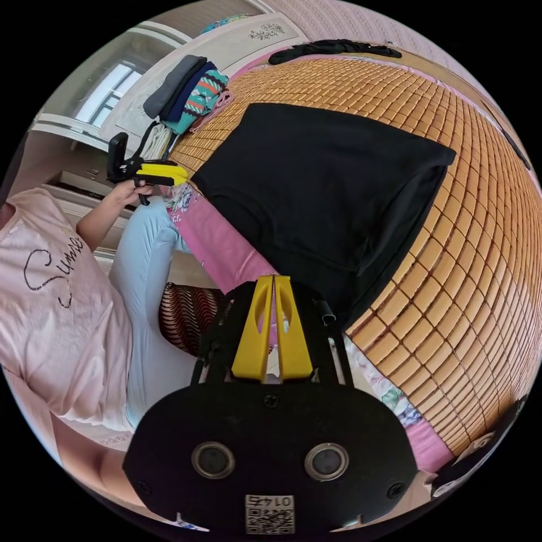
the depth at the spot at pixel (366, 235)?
15.9 cm.

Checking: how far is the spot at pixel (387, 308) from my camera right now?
Looks like 14.8 cm.

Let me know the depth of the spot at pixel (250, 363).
6.0 cm or so.

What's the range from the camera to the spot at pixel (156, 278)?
I'd estimate 38.1 cm.

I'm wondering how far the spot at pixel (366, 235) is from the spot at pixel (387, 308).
The distance is about 8.7 cm.

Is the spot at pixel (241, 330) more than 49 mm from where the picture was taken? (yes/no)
yes

